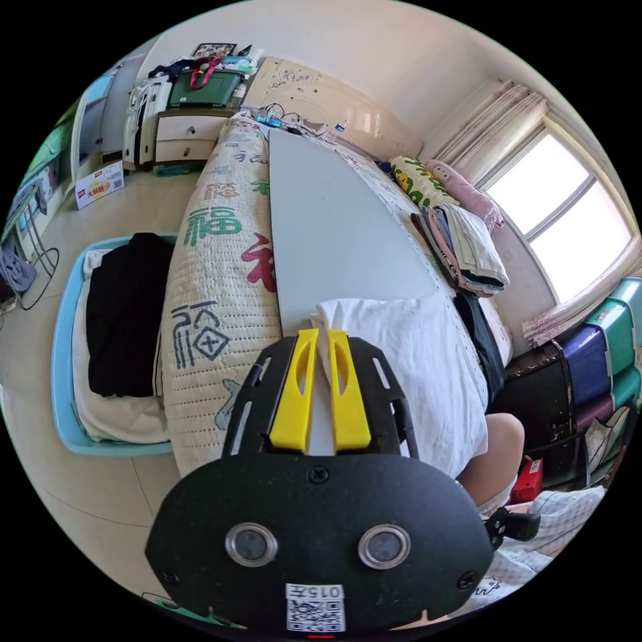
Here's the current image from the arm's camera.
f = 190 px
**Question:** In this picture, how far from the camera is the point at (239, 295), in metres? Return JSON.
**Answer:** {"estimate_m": 0.198}

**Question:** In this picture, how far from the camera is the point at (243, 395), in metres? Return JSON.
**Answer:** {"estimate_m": 0.076}

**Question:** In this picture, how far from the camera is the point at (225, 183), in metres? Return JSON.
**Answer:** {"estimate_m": 0.299}

